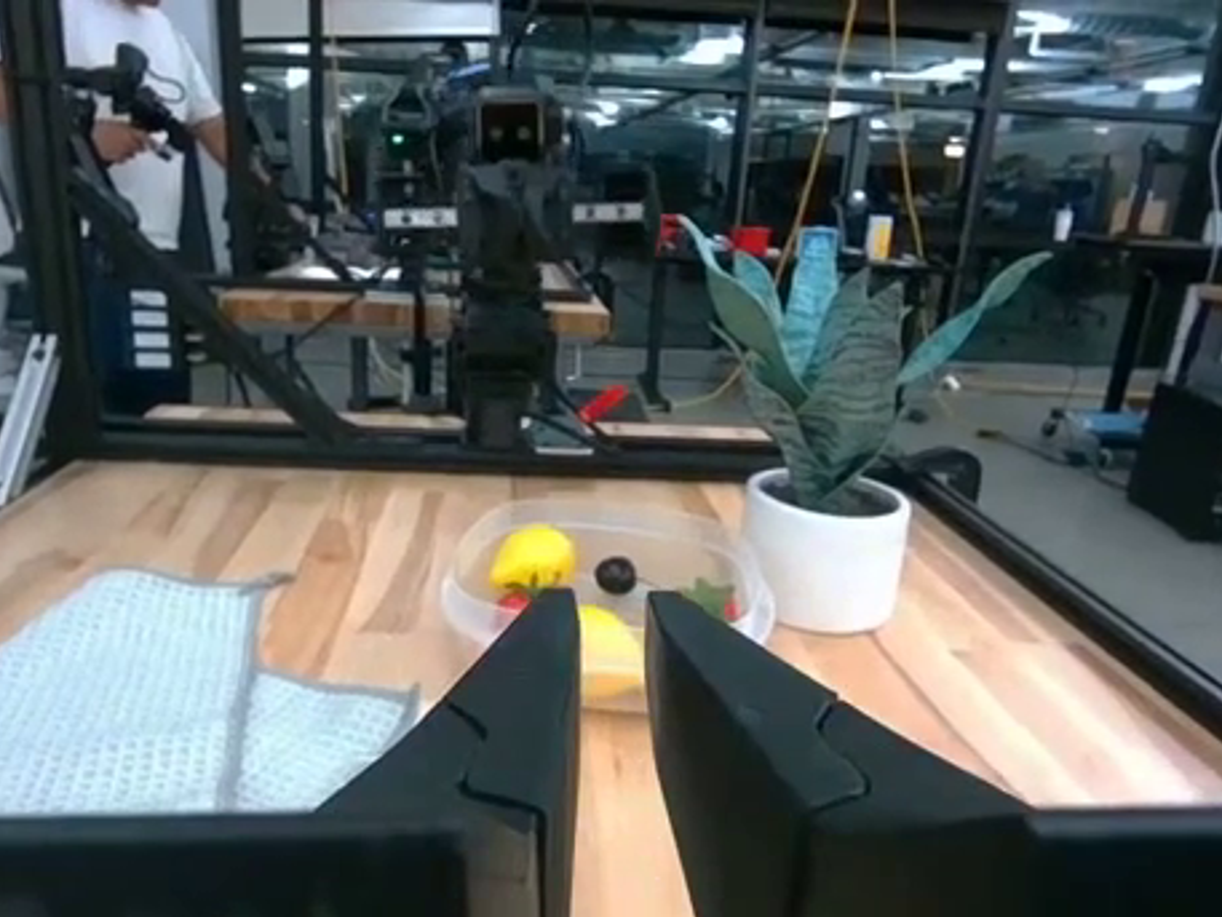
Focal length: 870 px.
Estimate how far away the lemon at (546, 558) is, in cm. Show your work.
True size ≈ 4.7 cm
Endpoints: (493, 558), (576, 558)
Apparent size = 576 - 493 = 83 px
Depth = focal length × true size / apparent size = 870 × 4.7 / 83 = 49.3 cm
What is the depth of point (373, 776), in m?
0.062
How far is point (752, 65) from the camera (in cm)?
411.5
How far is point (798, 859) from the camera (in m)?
0.064
